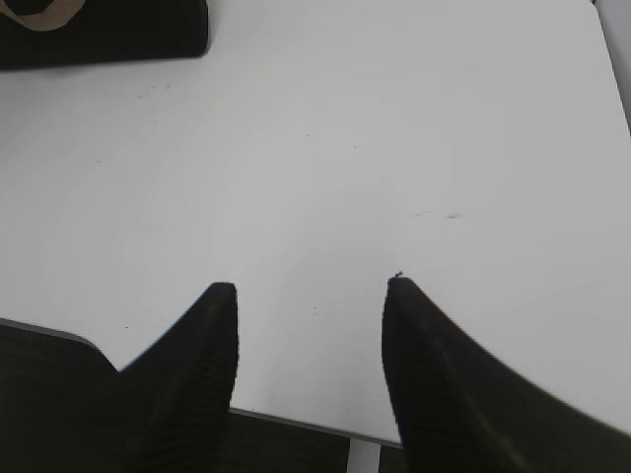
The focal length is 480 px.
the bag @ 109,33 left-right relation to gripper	Left.
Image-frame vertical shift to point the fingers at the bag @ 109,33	Up.
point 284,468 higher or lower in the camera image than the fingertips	Lower.
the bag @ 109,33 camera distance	0.432 m.
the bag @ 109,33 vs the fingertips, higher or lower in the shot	Higher.
